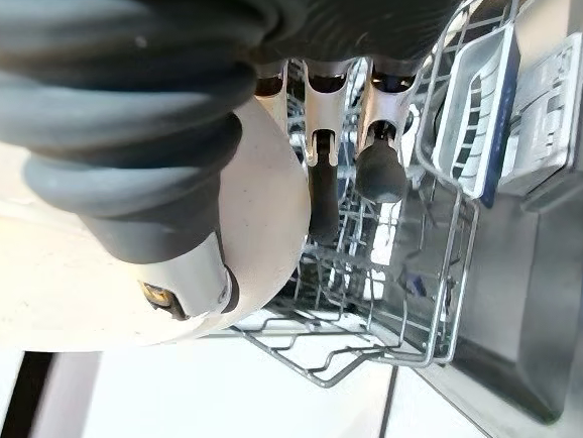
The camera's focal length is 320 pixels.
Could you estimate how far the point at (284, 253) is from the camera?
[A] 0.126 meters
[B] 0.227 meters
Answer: A
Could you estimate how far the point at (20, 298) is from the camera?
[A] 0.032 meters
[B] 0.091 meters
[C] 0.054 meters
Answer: B
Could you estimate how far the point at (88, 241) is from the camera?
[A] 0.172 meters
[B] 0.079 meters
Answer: B
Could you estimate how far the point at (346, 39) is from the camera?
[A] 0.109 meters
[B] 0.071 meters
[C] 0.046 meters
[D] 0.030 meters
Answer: B
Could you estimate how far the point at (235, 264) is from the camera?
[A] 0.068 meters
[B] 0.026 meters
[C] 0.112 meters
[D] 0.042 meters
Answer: C
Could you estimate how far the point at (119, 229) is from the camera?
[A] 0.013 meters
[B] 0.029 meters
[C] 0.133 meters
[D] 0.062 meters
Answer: D
